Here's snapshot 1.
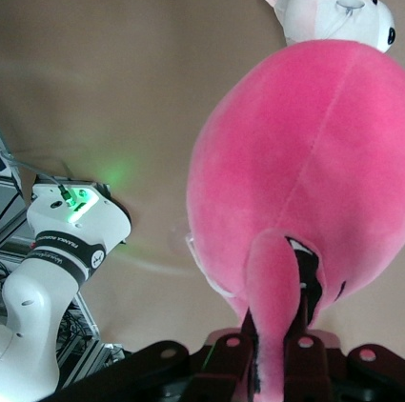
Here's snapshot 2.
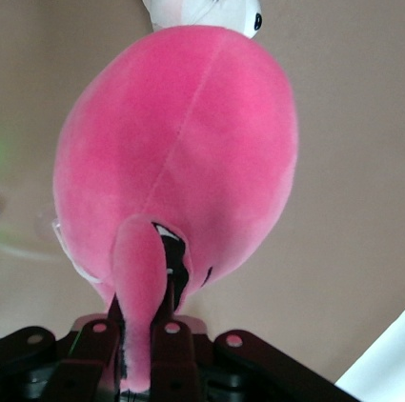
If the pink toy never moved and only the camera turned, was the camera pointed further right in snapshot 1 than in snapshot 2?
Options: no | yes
no
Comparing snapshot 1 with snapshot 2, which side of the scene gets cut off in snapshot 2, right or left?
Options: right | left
left
